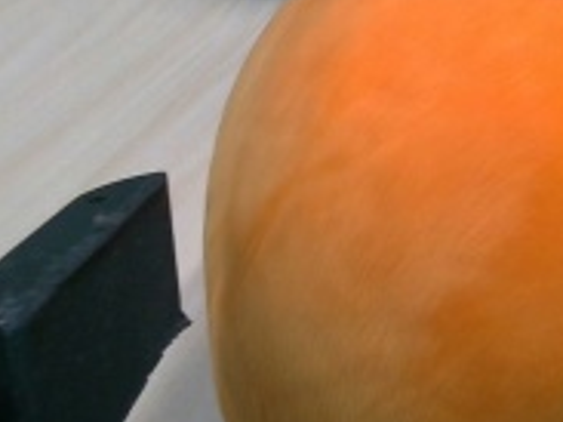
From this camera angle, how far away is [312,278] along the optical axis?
92mm

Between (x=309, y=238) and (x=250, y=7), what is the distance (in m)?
0.23

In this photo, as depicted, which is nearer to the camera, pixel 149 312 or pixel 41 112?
pixel 149 312

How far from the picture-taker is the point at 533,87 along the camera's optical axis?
0.09 meters

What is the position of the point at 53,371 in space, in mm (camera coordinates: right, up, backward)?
(-22, -16, -73)

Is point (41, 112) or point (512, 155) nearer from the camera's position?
point (512, 155)

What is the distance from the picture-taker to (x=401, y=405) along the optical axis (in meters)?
0.08

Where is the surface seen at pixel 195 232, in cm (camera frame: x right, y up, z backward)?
(-2.5, -0.6, -21.3)

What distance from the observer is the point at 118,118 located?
254mm

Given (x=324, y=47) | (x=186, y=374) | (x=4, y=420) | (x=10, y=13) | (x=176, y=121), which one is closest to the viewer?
(x=4, y=420)

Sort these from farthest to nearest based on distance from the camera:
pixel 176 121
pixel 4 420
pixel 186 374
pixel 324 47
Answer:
pixel 176 121 > pixel 186 374 > pixel 324 47 > pixel 4 420

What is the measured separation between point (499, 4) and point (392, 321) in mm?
51

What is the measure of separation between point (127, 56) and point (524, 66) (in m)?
0.22

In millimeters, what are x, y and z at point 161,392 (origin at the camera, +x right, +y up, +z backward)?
(-29, -45, -179)

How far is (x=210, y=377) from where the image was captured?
0.18m

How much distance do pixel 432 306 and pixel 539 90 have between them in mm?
34

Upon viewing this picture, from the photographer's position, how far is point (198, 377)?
0.592 ft

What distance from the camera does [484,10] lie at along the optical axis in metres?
0.10

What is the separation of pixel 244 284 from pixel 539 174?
0.136 ft

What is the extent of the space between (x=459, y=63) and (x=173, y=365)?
0.396ft

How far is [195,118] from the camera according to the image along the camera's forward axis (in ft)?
0.82

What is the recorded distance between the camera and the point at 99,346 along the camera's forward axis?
8.2cm

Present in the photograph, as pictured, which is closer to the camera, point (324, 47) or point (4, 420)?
point (4, 420)
